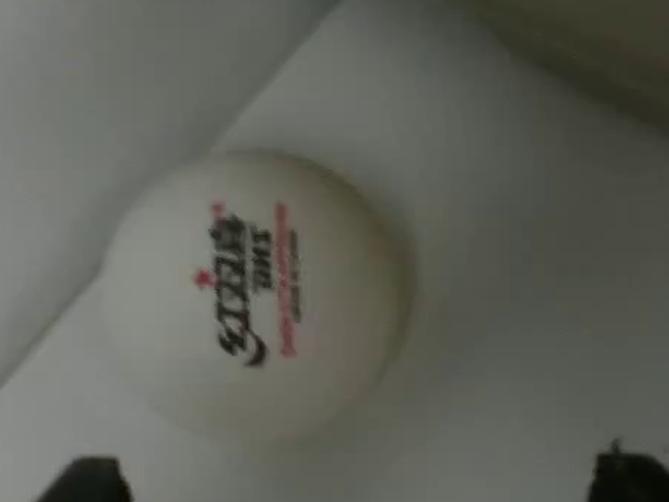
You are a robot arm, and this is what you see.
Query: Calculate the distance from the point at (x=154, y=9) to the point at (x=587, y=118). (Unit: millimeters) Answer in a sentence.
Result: The point at (x=154, y=9) and the point at (x=587, y=118) are 68 mm apart.
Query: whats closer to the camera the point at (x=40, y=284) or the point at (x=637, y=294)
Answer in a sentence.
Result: Of the point at (x=40, y=284) and the point at (x=637, y=294), the one in front from the camera's view is the point at (x=637, y=294).
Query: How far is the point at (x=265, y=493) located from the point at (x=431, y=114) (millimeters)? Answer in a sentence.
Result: Taking depth into account, the point at (x=265, y=493) and the point at (x=431, y=114) are 63 mm apart.
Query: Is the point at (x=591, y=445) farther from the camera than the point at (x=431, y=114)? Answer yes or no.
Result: no
